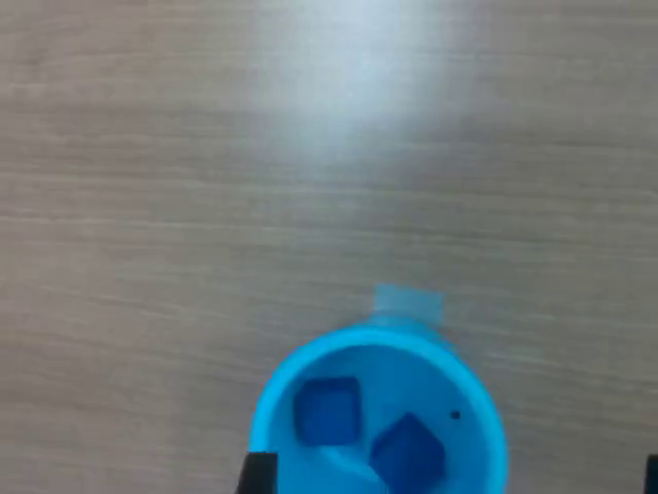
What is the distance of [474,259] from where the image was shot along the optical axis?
0.989 ft

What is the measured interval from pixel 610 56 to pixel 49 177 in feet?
0.919

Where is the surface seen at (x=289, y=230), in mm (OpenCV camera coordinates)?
(-19, -10, 315)

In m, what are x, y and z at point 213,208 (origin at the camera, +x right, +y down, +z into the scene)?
(-0.058, -0.021, 0.320)

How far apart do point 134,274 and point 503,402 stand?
0.198 m

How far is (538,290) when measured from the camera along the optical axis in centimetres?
29.8

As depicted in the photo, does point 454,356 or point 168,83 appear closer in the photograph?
point 454,356

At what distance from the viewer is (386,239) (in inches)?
12.10

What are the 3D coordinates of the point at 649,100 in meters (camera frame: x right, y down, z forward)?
(0.142, -0.066, 0.281)

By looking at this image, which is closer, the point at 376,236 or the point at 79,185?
the point at 376,236

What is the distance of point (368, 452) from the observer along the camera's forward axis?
1.038 feet

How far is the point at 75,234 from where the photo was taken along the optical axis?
0.334 metres

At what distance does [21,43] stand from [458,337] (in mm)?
268

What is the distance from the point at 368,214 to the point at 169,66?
0.124 m

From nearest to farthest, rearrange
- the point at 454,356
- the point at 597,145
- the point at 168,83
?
the point at 454,356 < the point at 597,145 < the point at 168,83

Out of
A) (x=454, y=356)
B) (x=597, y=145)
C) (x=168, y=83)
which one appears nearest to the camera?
(x=454, y=356)

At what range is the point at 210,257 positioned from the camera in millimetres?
323

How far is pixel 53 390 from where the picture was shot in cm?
34.6

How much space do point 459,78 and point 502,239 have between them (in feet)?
0.255

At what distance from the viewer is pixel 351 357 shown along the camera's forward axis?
311 mm

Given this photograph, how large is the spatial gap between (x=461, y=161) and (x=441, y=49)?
52 millimetres

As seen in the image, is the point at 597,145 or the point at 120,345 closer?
the point at 597,145

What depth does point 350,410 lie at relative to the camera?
296 millimetres
